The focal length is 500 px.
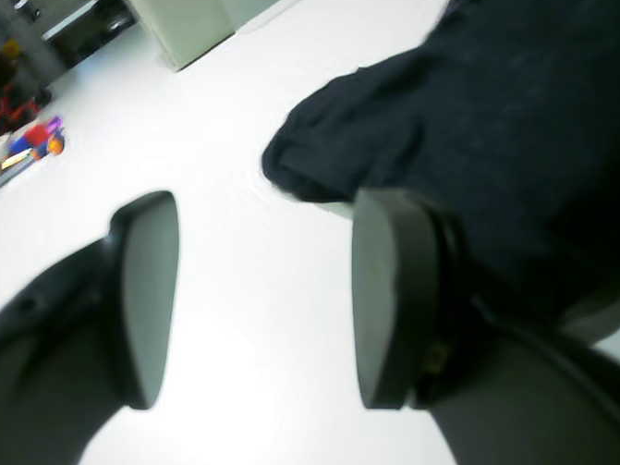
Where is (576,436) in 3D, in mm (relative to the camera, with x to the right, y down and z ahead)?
(33, 25, 62)

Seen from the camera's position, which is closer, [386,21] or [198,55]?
[386,21]

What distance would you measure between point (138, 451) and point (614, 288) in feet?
0.73

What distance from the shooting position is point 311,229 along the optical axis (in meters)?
0.30

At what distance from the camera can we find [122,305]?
8.3 cm

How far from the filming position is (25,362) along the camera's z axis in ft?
0.22

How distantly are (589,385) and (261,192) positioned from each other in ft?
1.03

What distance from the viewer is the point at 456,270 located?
0.09 metres

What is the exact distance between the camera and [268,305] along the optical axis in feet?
0.89

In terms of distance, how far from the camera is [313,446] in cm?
19.6

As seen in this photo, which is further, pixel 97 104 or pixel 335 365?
pixel 97 104

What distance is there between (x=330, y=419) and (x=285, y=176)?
0.18 m

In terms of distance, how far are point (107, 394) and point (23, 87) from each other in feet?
4.68

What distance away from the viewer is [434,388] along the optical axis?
0.10m

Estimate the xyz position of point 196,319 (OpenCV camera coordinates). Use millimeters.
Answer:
(-68, 52, 294)

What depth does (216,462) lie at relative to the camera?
0.21 metres

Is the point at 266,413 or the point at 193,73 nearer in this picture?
the point at 266,413
